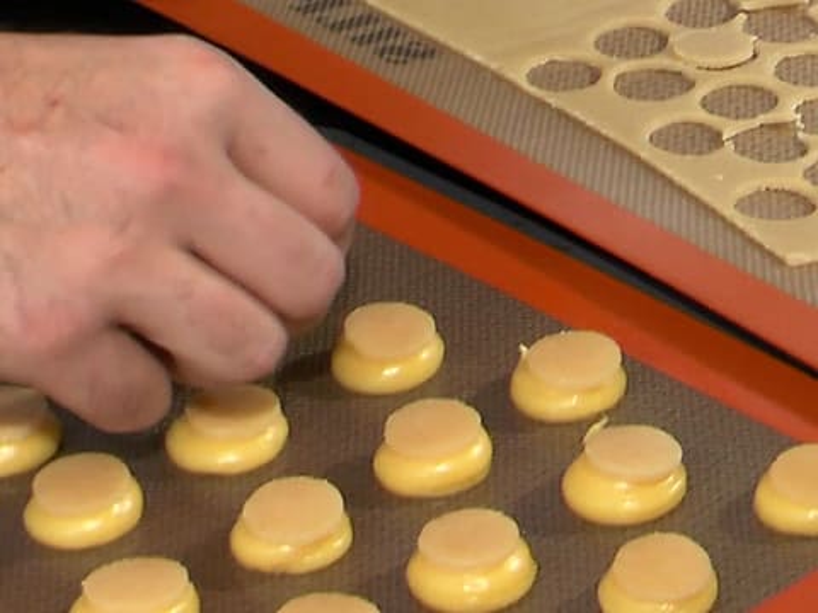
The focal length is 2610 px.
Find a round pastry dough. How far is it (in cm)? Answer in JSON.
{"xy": [626, 475], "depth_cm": 83.5}
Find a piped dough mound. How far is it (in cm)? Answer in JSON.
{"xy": [229, 431], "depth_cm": 87.4}
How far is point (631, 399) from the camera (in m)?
0.883
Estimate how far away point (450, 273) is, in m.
0.957
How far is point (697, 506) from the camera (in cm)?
83.8
